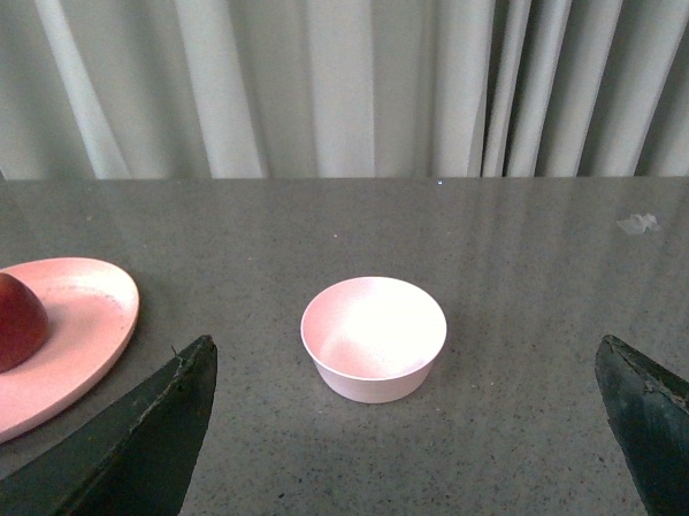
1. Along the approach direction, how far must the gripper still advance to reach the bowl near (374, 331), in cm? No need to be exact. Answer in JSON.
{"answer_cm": 26}
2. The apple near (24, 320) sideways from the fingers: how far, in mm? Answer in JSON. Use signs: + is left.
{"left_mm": 308}
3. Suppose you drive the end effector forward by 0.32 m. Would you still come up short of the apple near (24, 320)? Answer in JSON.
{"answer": false}
